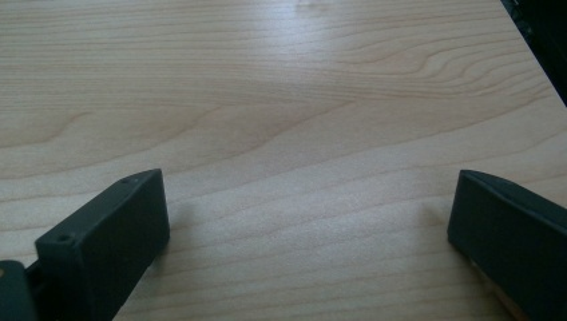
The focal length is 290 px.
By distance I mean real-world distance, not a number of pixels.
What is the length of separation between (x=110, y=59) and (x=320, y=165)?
107mm

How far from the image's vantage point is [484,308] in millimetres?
86

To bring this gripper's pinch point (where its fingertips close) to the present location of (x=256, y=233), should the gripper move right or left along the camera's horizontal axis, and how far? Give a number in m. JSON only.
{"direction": "left", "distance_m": 0.018}

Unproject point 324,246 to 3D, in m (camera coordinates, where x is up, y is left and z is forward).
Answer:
(-0.028, -0.013, 0.094)

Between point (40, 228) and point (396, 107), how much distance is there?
0.451 feet

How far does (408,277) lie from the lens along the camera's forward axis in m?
0.090

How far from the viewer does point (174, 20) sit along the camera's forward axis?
144mm

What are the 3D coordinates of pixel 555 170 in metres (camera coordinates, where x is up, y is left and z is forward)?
(-0.004, -0.101, 0.107)

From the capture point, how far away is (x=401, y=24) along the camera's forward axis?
0.143 m

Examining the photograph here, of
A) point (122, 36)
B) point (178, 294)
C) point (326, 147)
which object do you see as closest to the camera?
point (178, 294)

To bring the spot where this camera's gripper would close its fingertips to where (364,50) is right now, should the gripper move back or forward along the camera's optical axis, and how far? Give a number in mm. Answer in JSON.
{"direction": "forward", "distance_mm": 22}

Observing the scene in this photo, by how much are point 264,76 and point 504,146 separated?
0.329ft

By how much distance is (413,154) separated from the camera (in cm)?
11.0

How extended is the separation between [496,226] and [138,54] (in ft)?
0.489

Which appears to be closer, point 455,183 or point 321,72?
point 455,183

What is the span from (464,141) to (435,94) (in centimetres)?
2.4

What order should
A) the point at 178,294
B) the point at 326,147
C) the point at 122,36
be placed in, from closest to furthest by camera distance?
the point at 178,294, the point at 326,147, the point at 122,36

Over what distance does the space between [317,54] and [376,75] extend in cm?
2.8

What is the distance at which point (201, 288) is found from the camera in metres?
0.089

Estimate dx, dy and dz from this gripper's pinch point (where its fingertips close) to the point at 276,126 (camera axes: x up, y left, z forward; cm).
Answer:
(2.0, 1.2, 0.3)

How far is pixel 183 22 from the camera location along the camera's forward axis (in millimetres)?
144

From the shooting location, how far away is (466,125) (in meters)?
0.116

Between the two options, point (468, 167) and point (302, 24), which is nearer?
point (468, 167)

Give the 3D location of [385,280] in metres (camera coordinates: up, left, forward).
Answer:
(-0.037, -0.032, 0.090)

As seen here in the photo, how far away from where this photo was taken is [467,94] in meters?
0.123

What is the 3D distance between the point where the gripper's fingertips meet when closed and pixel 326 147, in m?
0.014
